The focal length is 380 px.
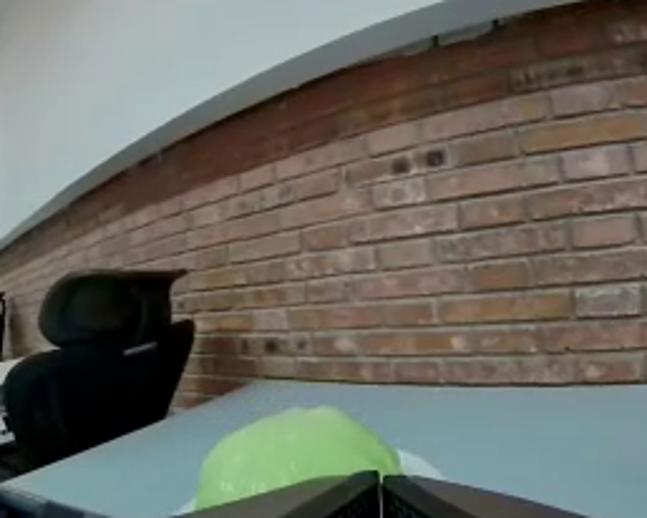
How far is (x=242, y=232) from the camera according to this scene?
3.078 feet

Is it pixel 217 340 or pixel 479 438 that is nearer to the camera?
pixel 479 438

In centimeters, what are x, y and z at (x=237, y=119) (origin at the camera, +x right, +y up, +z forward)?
(-22.0, 35.3, 94.3)

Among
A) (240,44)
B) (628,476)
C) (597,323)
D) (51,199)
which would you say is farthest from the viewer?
(51,199)

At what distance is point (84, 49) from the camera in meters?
1.192

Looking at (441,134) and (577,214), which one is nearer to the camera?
(577,214)

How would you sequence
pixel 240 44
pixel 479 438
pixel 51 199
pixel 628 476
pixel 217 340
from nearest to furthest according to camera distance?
1. pixel 628 476
2. pixel 479 438
3. pixel 240 44
4. pixel 217 340
5. pixel 51 199

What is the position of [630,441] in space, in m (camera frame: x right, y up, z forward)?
(0.360, -0.216, 0.332)

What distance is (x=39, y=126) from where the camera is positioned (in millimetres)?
1433

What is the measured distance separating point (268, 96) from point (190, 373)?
2.573 ft

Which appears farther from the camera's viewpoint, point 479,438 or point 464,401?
point 464,401

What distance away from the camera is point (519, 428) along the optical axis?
0.441 m

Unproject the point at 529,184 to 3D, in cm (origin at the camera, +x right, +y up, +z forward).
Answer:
(34.3, 13.0, 57.6)

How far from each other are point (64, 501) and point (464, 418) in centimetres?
55.9

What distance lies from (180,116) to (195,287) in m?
0.451

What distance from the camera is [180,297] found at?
109.0 centimetres

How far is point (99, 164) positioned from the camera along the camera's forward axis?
1103 mm

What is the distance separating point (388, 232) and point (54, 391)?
679 mm

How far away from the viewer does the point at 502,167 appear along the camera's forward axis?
1.976ft

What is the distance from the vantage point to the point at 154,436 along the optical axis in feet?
1.974

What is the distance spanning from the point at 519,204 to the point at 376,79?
15.08 inches

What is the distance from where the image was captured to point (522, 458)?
1.209ft

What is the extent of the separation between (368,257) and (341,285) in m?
0.087
